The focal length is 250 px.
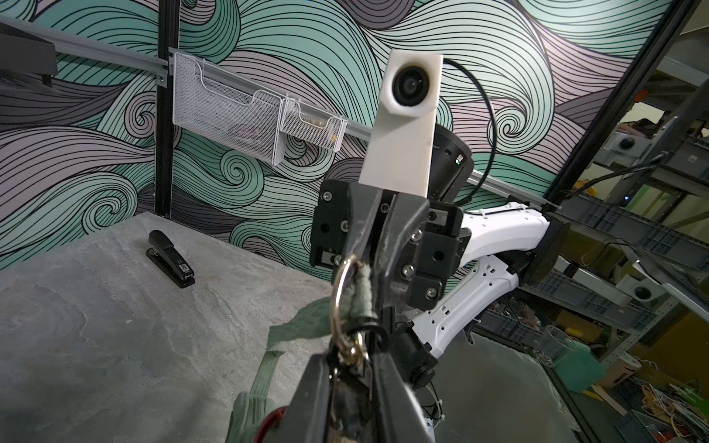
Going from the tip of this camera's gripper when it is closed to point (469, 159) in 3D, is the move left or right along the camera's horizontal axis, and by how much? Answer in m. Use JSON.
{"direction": "right", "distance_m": 0.115}

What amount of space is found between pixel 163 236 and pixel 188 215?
23.3cm

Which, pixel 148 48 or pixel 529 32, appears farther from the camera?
pixel 148 48

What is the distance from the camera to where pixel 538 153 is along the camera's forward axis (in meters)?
0.61

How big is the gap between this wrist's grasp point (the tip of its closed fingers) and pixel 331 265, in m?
0.10

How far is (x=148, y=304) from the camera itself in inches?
19.52

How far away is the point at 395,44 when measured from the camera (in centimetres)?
57.3

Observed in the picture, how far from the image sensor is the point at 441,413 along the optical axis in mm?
508

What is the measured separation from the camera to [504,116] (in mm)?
596

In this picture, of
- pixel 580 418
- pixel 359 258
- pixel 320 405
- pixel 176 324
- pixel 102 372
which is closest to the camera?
pixel 320 405

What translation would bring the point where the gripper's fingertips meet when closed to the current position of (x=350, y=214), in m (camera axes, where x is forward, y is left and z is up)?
(0.039, 0.000, 0.056)

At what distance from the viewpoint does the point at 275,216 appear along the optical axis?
0.77m

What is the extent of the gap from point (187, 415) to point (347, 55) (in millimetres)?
723

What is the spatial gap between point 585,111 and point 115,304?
1068 millimetres

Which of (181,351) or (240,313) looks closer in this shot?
(181,351)

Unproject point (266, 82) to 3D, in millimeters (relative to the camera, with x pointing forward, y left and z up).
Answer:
(636, 214, 343)

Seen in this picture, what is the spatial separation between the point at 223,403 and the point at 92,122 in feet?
2.00

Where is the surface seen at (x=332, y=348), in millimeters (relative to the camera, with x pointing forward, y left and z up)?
(87, 6, -40)

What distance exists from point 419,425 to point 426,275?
4.62 inches

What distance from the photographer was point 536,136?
0.60 m

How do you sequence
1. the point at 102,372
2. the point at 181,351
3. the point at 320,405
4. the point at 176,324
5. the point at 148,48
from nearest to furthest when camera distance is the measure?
the point at 320,405
the point at 102,372
the point at 181,351
the point at 176,324
the point at 148,48

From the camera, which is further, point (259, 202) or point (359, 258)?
point (259, 202)

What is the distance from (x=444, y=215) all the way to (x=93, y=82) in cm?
73.8

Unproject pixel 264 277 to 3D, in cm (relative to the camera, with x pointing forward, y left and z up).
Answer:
(67.1, 23.2, -13.2)

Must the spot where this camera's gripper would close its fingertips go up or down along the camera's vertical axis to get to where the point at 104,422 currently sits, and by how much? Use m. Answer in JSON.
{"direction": "down", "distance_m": 0.198}

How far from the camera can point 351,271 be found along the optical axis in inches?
4.00

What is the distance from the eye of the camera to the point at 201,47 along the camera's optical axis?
0.62 m
